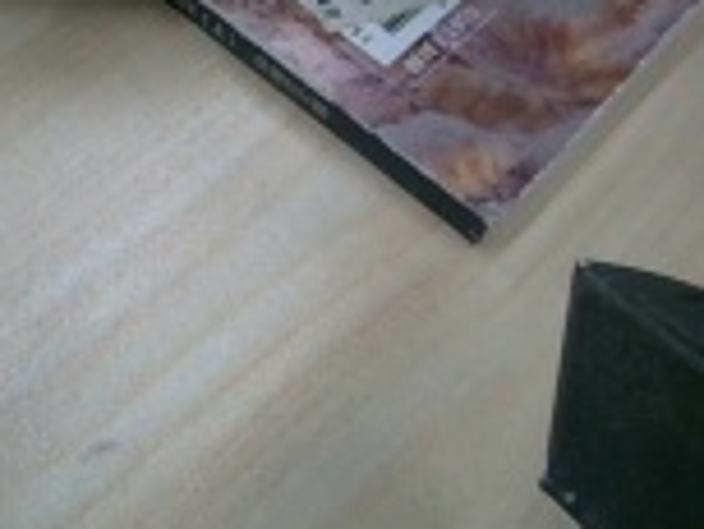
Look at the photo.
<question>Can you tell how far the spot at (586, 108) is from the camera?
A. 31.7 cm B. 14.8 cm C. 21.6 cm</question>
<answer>B</answer>
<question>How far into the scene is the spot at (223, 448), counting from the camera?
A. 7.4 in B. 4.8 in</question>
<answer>B</answer>
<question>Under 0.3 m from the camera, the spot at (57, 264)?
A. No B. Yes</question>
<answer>B</answer>
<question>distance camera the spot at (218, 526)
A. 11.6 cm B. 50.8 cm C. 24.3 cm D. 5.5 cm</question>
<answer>A</answer>
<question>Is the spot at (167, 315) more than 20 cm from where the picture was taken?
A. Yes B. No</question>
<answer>B</answer>
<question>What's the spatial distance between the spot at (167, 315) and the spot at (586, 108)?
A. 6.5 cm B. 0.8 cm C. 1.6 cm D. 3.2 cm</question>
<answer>A</answer>
